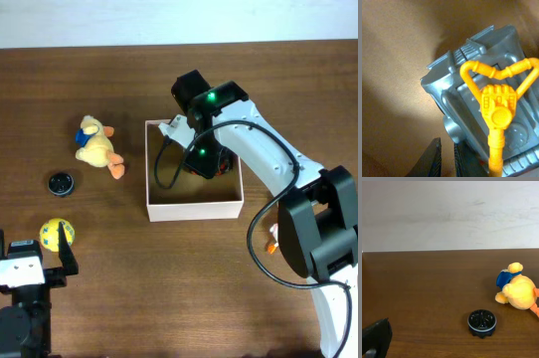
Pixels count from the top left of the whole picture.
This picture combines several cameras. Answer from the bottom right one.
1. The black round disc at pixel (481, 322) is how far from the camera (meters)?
0.284 m
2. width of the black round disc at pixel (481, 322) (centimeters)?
5.0 cm
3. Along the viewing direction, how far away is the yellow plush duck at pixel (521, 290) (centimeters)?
30.6 cm
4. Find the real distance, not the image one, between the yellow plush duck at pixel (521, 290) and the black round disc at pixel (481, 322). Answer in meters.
0.098 m
